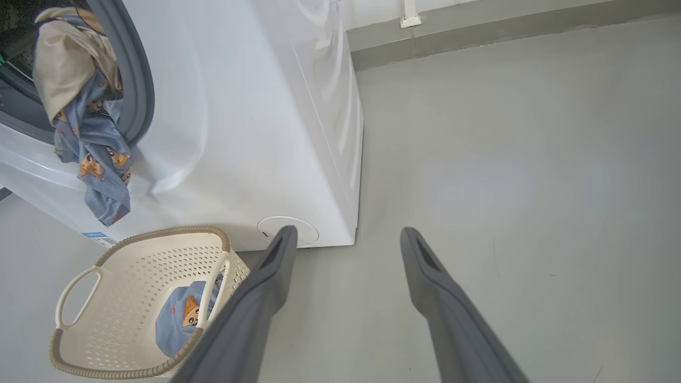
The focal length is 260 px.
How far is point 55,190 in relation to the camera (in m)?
0.420

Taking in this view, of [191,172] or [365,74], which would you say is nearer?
[191,172]

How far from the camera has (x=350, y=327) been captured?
409mm

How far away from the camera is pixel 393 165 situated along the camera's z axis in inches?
24.13

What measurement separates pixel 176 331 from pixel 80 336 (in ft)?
0.565

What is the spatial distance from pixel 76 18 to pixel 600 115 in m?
0.911

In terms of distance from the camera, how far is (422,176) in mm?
569

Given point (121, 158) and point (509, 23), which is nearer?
point (121, 158)

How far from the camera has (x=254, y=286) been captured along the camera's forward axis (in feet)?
0.221

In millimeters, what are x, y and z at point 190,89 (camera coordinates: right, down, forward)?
(-167, -110, 282)

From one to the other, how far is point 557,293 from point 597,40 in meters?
0.811

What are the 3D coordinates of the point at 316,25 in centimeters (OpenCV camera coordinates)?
(-3.4, -22.2, 34.8)

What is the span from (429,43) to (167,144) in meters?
0.854

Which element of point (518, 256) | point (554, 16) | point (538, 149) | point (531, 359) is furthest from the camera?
point (554, 16)

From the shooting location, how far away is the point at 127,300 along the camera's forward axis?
493 mm

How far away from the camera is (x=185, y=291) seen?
435mm

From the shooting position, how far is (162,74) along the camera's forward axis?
273mm

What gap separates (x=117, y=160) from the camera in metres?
0.349

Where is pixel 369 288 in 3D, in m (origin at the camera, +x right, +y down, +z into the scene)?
(0.048, 0.171, 0.441)

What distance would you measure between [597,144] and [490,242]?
1.050 ft

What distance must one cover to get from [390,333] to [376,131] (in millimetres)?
494

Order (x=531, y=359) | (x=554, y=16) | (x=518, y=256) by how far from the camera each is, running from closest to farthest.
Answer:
(x=531, y=359)
(x=518, y=256)
(x=554, y=16)

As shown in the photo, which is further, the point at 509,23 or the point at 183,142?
the point at 509,23
